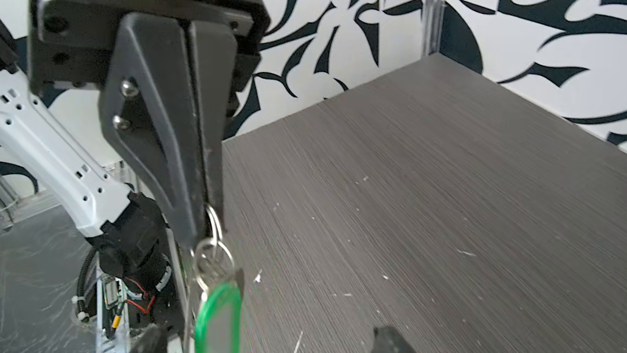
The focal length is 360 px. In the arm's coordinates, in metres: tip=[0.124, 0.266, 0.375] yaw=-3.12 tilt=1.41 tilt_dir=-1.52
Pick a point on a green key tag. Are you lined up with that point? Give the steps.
Green key tag: at (218, 323)
Where the gripper would land if lowered vertically: below the image
Error right in the image ~ -0.020 m
Error up in the image ~ 0.016 m
Image right, in the arm's axes = (cos(yaw), sin(yaw)) = (cos(-3.12), sin(-3.12)) = (-1.000, -0.022)
Image up, in the arm's axes = (-sin(yaw), cos(yaw)) = (0.022, -1.000)
Move = error right * image right + error up * image up = -0.020 * (-1.000, -0.022) + 0.016 * (0.022, -1.000) = (0.020, -0.016) m
New position = tip + move = (0.124, 0.266) + (0.020, -0.016) = (0.144, 0.250) m
Distance to move = sqrt(0.020**2 + (-0.016)**2) = 0.026 m
Lined up (within 0.02 m)? 0.026 >= 0.02, so no
